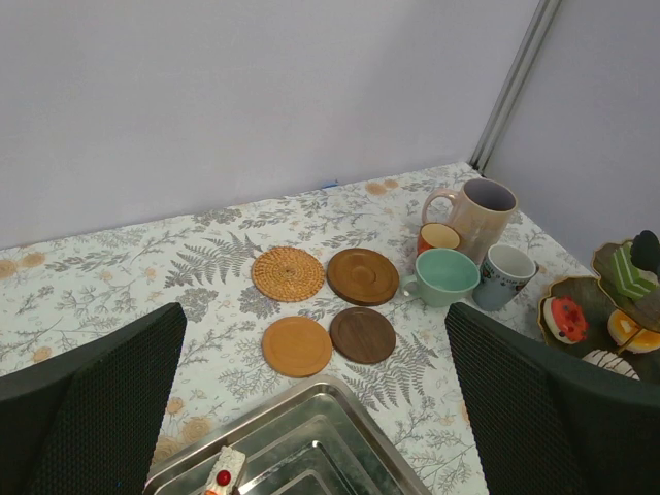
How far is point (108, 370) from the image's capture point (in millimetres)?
92

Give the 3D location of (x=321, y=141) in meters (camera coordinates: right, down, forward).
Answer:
(-0.015, -0.180, 0.756)

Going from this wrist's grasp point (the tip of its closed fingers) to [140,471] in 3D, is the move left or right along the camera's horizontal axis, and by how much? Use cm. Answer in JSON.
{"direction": "left", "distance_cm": 4.3}

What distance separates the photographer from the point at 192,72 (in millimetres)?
575

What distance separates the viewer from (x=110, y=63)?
521 millimetres

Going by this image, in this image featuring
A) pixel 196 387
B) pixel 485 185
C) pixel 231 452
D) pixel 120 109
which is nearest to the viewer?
pixel 231 452

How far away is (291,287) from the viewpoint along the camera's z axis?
2.089ft

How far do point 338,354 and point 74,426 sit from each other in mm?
508

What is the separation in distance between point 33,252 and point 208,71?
1.162 ft

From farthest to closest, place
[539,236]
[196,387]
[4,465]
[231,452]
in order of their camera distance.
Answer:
[539,236] → [196,387] → [231,452] → [4,465]

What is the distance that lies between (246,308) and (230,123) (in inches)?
10.74

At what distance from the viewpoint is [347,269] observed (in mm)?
672

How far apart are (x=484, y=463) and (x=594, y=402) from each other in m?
0.055

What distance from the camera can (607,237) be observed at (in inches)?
31.67

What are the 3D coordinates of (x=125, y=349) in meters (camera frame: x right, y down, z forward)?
(-0.047, 0.023, 0.100)

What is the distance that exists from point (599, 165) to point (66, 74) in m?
0.832

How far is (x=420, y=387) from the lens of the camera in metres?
0.554

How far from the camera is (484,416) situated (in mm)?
119

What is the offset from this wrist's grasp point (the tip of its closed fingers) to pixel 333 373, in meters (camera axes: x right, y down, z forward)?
(0.009, 0.137, 0.402)

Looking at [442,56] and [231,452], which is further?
[442,56]

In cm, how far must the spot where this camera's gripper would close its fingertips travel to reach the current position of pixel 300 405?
39.8

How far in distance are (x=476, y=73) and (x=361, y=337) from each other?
0.549 metres

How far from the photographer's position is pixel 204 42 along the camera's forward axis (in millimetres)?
558

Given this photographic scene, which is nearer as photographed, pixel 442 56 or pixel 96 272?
pixel 96 272

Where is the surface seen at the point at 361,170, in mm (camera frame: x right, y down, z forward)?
(60, -146, 850)

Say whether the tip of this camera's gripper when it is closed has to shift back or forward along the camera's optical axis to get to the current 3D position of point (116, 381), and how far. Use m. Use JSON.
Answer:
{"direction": "back", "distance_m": 0.054}

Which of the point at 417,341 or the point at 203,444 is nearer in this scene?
the point at 203,444
